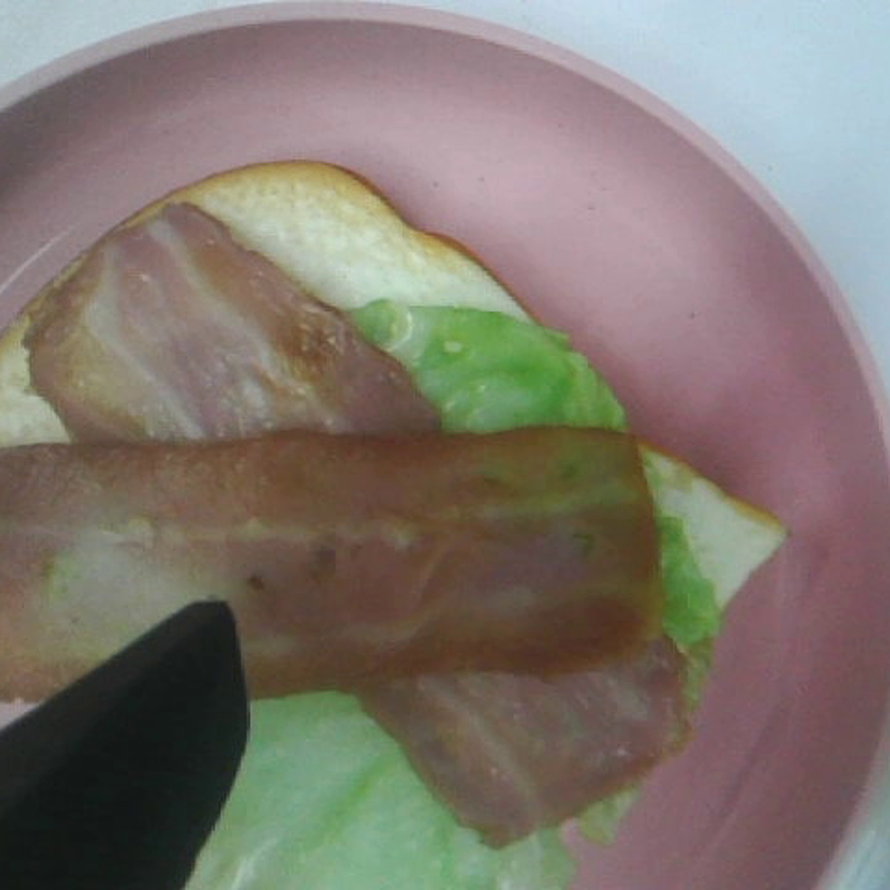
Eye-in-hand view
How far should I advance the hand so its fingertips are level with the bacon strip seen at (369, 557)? Approximately 3.8 centimetres.
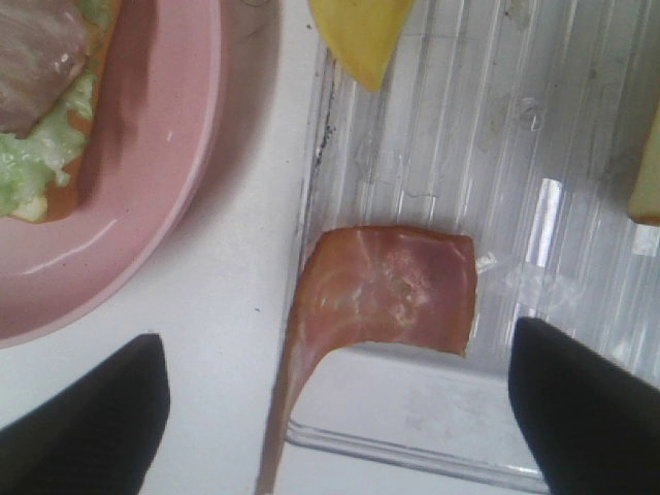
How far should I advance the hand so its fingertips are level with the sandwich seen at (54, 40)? Approximately 6.7 centimetres.
